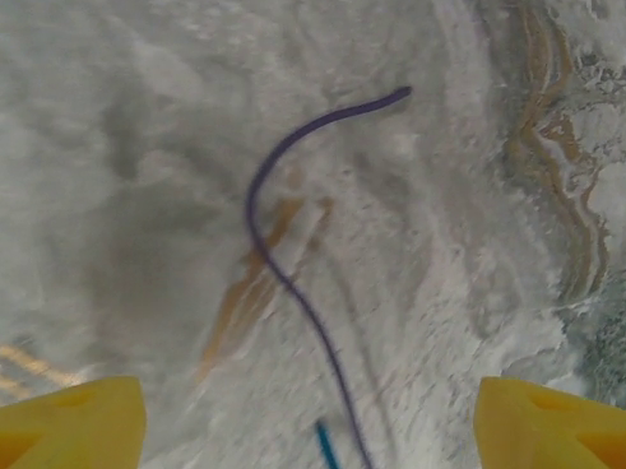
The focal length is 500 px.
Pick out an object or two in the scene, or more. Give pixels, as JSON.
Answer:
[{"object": "purple cable", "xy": [284, 278]}]

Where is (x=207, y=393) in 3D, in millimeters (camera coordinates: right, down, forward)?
(-25, 37, 118)

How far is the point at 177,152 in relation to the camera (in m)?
0.104

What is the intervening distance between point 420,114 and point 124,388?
8.4 centimetres

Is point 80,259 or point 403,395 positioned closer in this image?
point 80,259

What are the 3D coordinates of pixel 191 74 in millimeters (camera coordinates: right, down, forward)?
(-25, -33, 101)

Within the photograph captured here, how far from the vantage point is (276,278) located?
11.6cm

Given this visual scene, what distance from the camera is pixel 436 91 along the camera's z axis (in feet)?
0.376

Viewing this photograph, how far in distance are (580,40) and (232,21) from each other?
0.084 metres

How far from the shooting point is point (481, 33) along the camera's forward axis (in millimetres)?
114

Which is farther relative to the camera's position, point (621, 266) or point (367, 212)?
point (621, 266)

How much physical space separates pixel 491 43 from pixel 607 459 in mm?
88

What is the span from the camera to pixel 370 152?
11.4cm

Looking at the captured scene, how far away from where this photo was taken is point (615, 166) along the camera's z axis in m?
0.132

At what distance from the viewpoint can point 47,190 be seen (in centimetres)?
9.9

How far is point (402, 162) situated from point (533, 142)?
35 millimetres

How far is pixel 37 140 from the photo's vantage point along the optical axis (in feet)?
0.316

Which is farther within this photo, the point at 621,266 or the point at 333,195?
the point at 621,266
